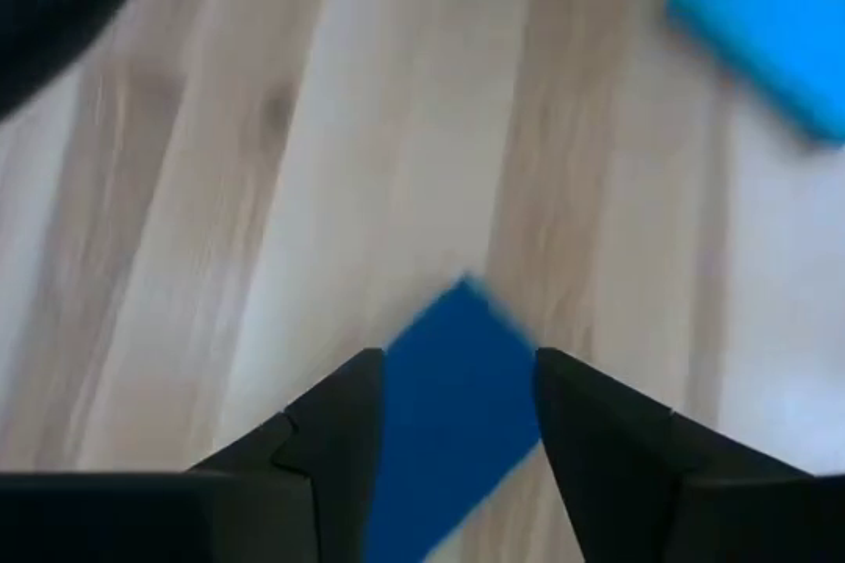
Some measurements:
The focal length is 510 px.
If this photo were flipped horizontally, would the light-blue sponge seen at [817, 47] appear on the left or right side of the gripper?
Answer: left
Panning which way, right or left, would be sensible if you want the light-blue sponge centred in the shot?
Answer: right
